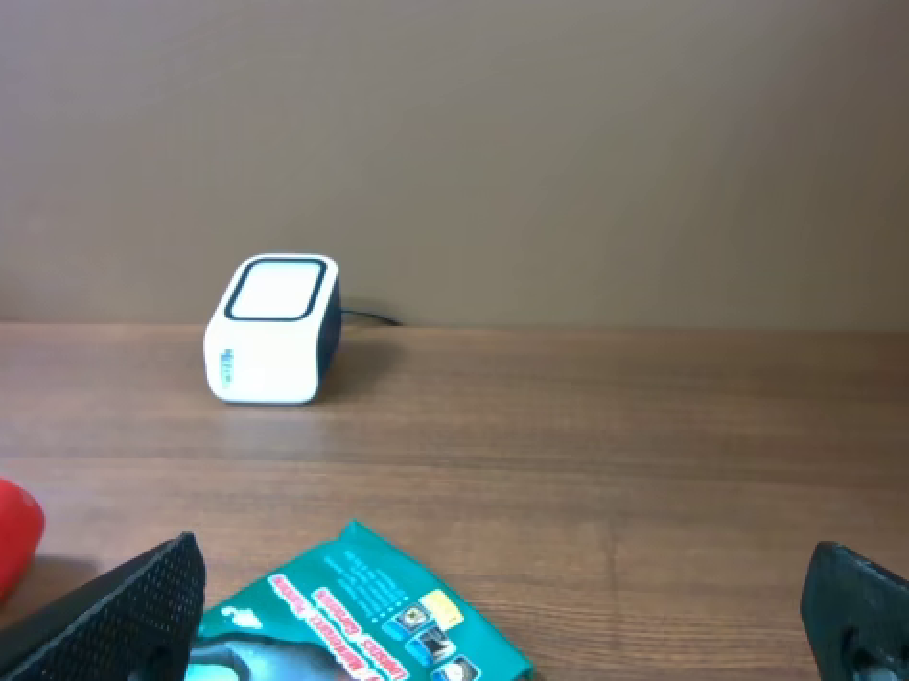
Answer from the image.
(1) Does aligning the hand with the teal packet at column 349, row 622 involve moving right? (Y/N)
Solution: N
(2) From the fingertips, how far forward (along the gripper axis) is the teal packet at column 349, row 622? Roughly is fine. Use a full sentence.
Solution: The fingertips would draw level with the teal packet at column 349, row 622 after a forward move of 132 millimeters.
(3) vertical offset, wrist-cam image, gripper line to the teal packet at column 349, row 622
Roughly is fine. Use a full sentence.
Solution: The up/down move of the end effector in its own frame that lines it up with the teal packet at column 349, row 622 is 162 millimeters down.
